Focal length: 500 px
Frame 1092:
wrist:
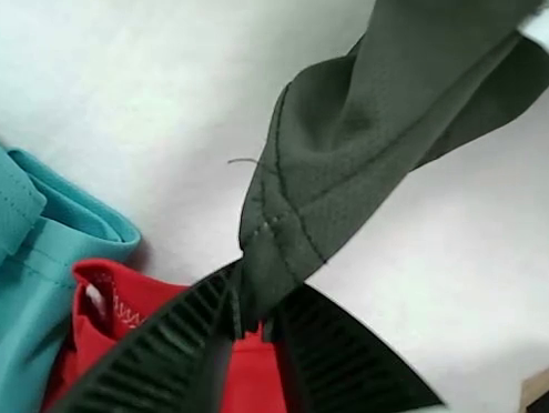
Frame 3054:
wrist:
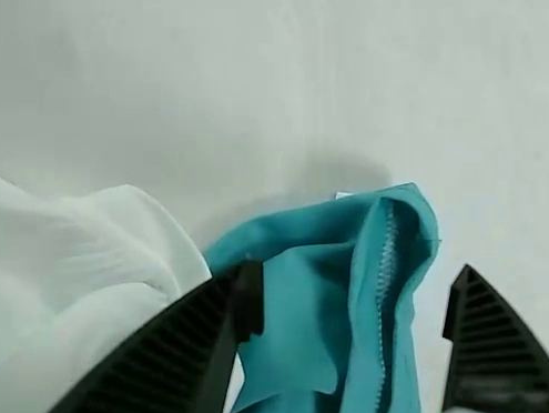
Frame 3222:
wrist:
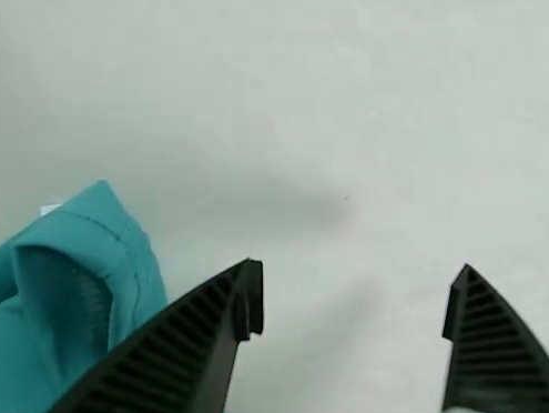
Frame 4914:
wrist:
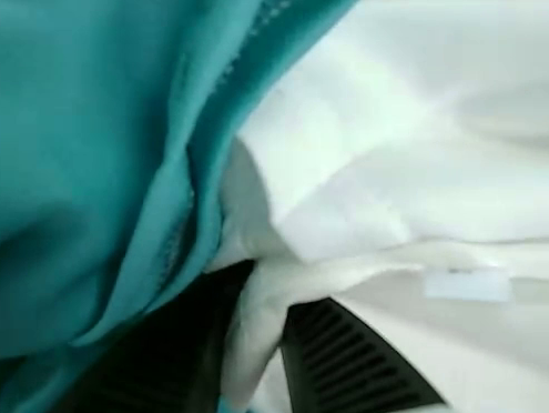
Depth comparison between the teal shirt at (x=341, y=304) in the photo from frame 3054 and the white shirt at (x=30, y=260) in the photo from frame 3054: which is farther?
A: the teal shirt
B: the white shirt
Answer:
B: the white shirt
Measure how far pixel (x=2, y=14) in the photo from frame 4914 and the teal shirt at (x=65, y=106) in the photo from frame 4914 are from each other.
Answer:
1.5cm
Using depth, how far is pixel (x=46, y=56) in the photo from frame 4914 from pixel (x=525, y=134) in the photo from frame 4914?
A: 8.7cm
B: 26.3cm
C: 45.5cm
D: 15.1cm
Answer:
A: 8.7cm
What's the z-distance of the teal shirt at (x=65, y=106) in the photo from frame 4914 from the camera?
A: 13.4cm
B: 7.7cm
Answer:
B: 7.7cm
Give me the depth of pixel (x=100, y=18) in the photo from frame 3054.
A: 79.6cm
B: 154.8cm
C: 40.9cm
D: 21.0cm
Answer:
D: 21.0cm
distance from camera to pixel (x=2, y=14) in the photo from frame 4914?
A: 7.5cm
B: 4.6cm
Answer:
A: 7.5cm
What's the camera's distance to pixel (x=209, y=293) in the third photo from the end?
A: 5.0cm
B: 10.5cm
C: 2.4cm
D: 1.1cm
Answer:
B: 10.5cm
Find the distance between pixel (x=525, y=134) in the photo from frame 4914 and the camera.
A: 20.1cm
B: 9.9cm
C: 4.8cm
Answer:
B: 9.9cm
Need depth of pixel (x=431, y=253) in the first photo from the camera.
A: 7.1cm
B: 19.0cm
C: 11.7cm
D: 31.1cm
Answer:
B: 19.0cm
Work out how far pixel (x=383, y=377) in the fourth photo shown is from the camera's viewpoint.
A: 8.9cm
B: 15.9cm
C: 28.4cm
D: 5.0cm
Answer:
A: 8.9cm
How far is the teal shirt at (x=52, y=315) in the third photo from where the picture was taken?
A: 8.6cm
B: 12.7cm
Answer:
B: 12.7cm
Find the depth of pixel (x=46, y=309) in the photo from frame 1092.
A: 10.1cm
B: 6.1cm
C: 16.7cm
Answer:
C: 16.7cm
